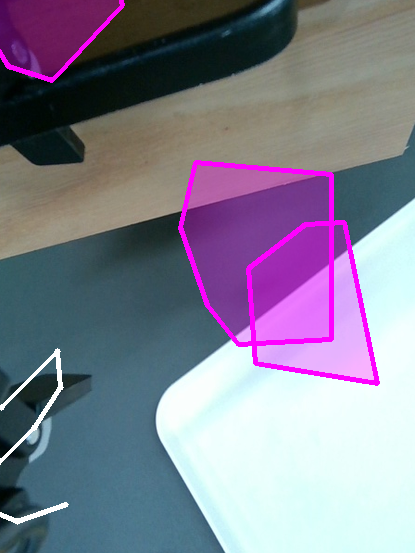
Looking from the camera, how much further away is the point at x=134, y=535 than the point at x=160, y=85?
approximately 189 mm
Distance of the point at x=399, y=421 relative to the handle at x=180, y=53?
approximately 296 mm
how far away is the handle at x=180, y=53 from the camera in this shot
approximately 86 mm
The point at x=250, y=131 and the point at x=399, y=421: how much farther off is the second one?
approximately 107 mm
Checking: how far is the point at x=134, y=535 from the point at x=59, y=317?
approximately 224 mm
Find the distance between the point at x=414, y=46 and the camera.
approximately 144 mm
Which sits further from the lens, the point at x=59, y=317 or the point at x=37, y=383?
the point at x=59, y=317
